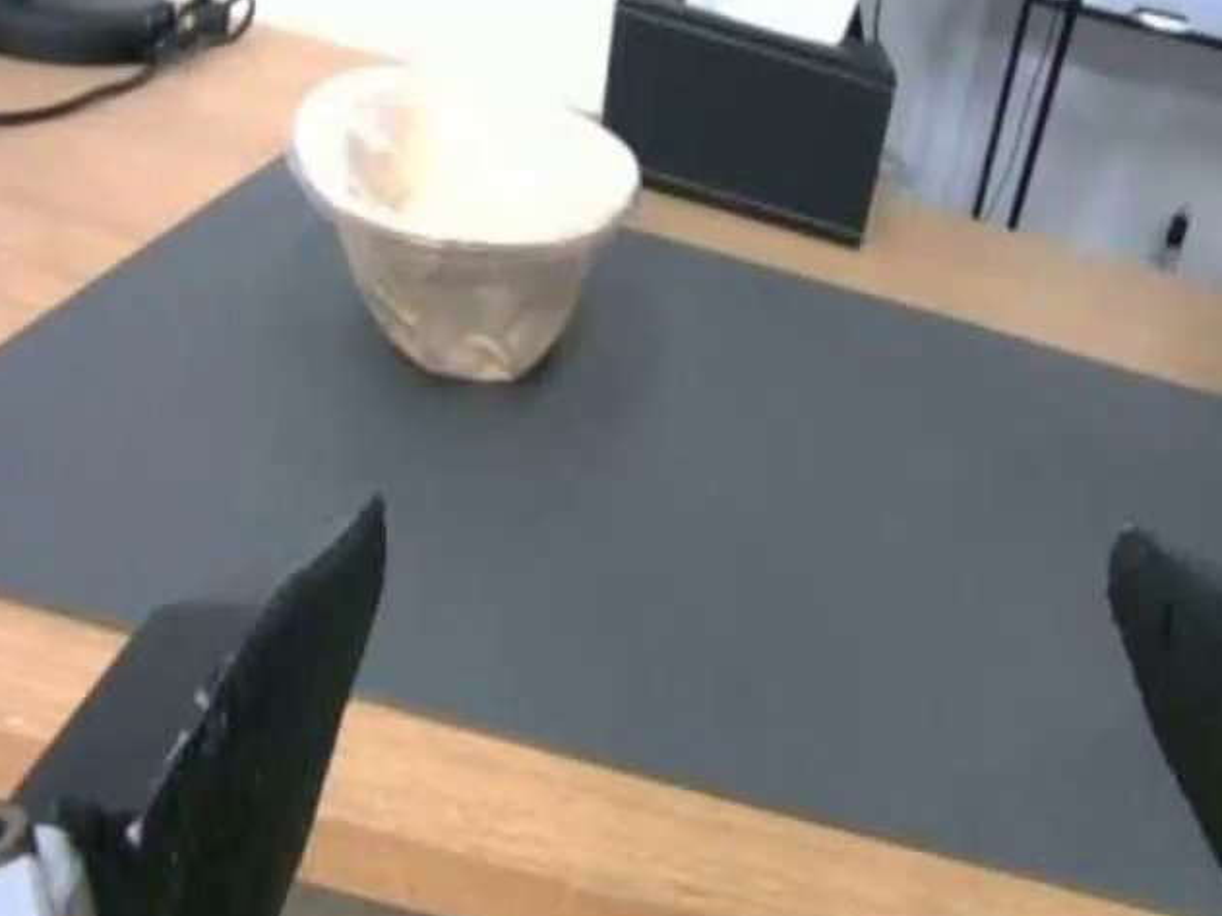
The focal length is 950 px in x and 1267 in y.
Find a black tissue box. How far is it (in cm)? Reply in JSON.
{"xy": [762, 124], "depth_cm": 64.8}
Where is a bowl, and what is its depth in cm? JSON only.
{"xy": [463, 254], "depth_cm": 34.6}
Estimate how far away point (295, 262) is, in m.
0.465
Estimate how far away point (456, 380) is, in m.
0.418
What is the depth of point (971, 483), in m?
0.444
